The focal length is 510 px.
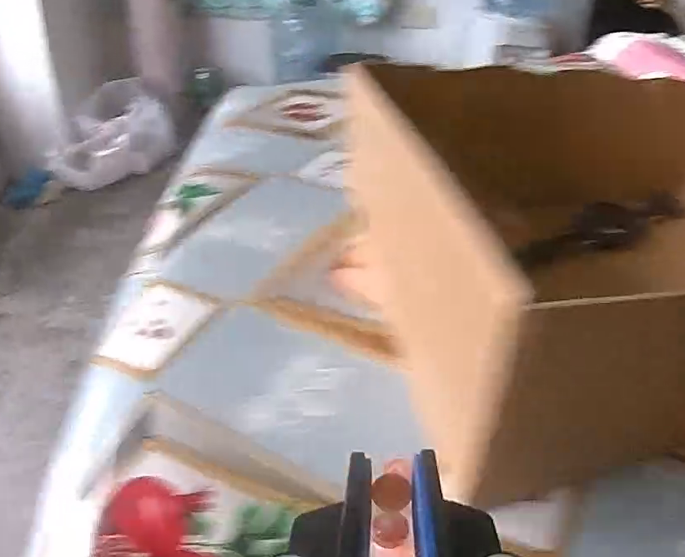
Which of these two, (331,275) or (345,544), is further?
(331,275)

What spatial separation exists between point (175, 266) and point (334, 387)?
0.483ft

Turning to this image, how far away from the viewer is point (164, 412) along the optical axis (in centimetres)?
23.5

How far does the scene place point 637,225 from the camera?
32.2 centimetres

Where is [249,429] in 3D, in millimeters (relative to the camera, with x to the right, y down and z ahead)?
(-43, 68, 225)

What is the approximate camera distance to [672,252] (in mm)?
319

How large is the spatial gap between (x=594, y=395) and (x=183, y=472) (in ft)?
0.561

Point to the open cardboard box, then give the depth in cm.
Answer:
(676,353), 14.1 cm

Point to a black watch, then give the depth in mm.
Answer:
[601,228], 319 mm

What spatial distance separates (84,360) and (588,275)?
2.954 ft

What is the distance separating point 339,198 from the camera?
1.255ft

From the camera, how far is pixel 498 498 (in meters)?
0.185

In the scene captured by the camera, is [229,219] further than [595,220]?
Yes

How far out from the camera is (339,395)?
0.240 metres

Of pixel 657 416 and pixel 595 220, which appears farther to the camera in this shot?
pixel 595 220

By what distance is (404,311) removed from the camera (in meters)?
0.239

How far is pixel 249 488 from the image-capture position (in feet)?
0.662

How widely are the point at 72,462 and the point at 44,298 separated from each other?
1.001 m

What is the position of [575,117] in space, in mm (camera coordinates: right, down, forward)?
(158, -117, 320)
